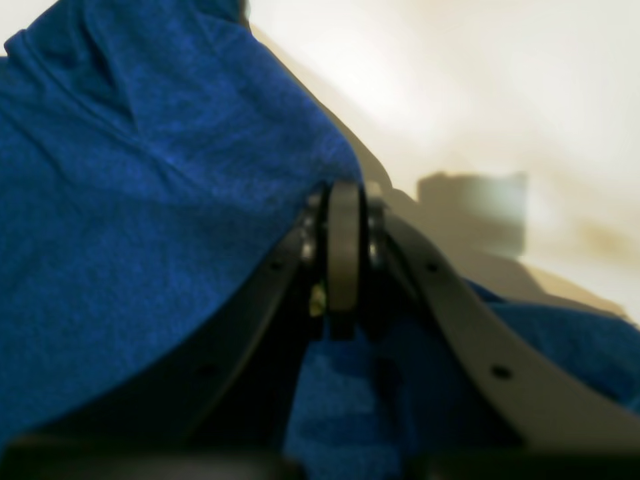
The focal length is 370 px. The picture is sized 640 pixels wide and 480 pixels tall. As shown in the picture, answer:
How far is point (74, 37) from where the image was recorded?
139 mm

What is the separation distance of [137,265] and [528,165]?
0.513 feet

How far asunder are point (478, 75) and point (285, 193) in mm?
78

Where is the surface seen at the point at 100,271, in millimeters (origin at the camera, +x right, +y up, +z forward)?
(-91, -13, 162)

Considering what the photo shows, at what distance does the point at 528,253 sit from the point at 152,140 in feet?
0.48

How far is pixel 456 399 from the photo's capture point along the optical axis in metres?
0.06

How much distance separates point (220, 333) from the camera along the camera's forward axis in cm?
6.7

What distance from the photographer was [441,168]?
0.434 feet

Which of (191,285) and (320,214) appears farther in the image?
(191,285)

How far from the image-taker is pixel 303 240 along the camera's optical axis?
0.09 meters

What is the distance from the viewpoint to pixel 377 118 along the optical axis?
133mm

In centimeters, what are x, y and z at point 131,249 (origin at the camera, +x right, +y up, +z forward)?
(-7.6, -0.4, 15.5)

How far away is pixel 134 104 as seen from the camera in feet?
0.44

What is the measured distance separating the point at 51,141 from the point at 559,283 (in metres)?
0.20

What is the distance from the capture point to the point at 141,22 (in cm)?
13.2

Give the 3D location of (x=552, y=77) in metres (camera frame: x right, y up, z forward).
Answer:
(0.078, 0.055, 0.116)

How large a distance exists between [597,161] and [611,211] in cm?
1.9

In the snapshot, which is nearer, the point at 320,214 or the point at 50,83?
the point at 320,214

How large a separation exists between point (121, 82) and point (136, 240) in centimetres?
5.9

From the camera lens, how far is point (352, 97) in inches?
5.26
